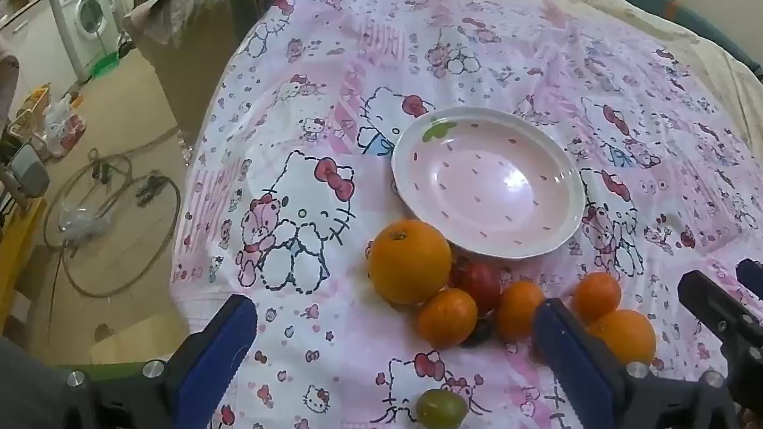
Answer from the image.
Query: The biggest orange at column 408, row 256 — how wide is it in reality, in cm? Round it.
Result: 6 cm
Query: Which of the green fruit at column 440, row 409 or the pink strawberry-print plate at column 476, row 172 is the shorter distance from the camera?
Result: The green fruit
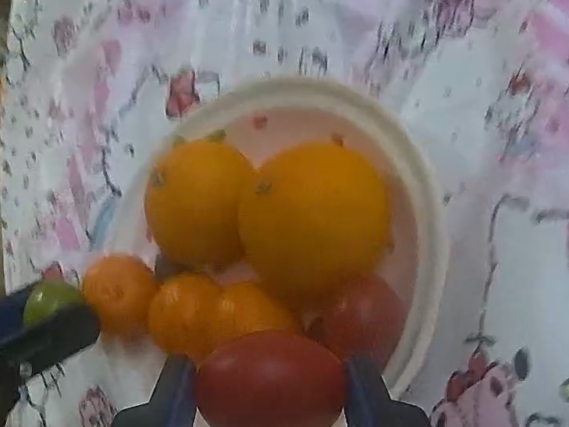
Query: The larger-looking orange at column 317, row 214 — how wide is it in reality, in cm? Round it.
Result: 6 cm
Query: Which of the larger-looking orange at column 317, row 214 or the small orange at column 122, row 287 is the shorter distance from the camera?
Result: The larger-looking orange
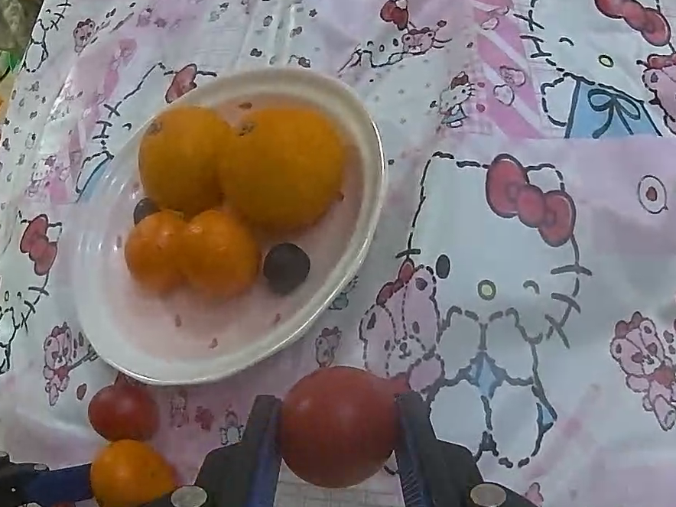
Query: Which of the white plate at column 180, row 337 or the oval red tomato at column 338, row 417 is the shorter distance from the camera?
Result: The oval red tomato
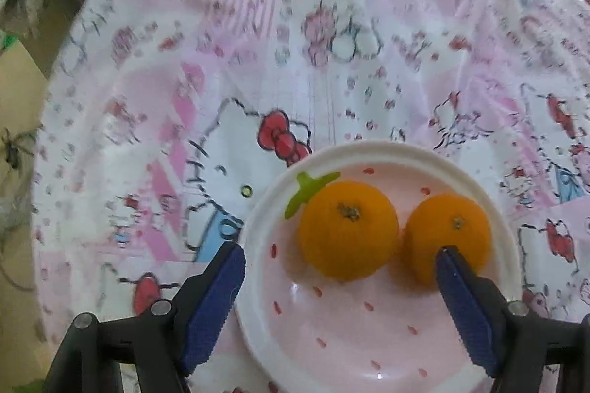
Query: Which of the orange at column 349, row 226 or the patterned cloth at column 257, row 36 is the shorter distance from the camera?
Result: The orange
